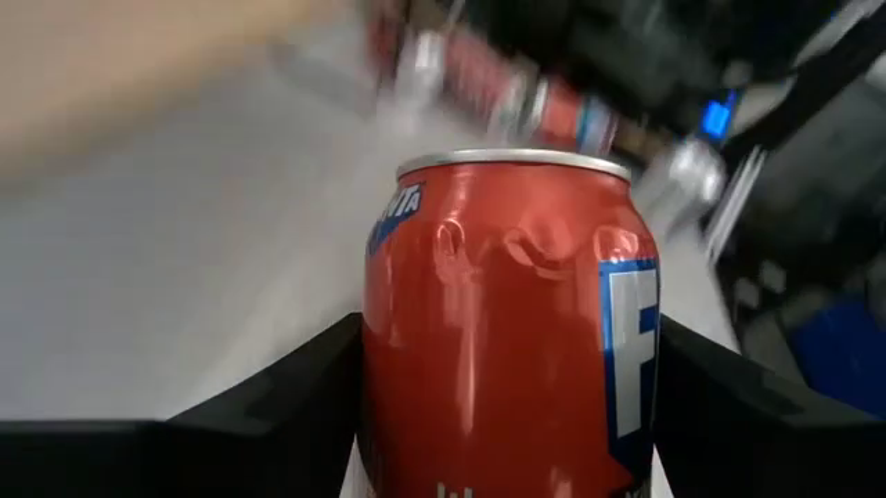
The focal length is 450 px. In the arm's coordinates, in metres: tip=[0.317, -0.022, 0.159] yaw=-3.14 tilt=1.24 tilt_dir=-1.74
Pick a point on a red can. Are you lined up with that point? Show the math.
Red can: pixel (505, 325)
Where the gripper would land if lowered vertically: (488, 331)
Error right in the image ~ -0.014 m, ignoring height (the point only appears right of the landing spot because of the viewpoint)
Error up in the image ~ -0.023 m
Image right, in the arm's axes = (cos(yaw), sin(yaw)) = (cos(-3.14), sin(-3.14)) = (-1.000, -0.002)
Image up, in the arm's axes = (-sin(yaw), cos(yaw)) = (0.002, -1.000)
Move = error right * image right + error up * image up = -0.014 * (-1.000, -0.002) + (-0.023) * (0.002, -1.000) = (0.014, 0.023) m
New position = tip + move = (0.317, -0.022) + (0.014, 0.023) = (0.331, 0.001) m
Length of the move = sqrt(0.014**2 + 0.023**2) = 0.027 m
Lined up (within 0.02 m)? 0.027 >= 0.02, so no
